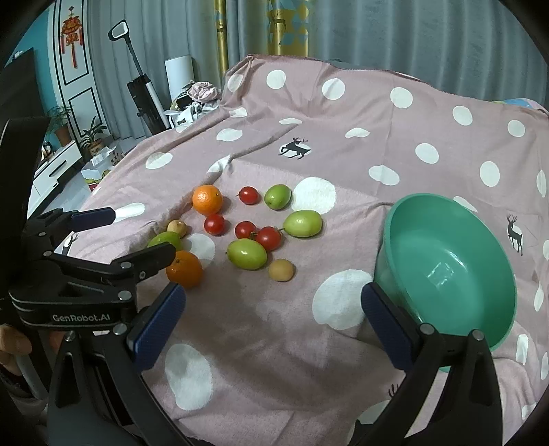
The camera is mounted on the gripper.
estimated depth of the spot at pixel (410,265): 234 mm
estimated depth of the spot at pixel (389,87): 440 mm
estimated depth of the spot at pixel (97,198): 352 mm
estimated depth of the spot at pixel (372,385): 126 mm
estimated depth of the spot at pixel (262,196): 337 mm
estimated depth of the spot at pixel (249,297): 220 mm
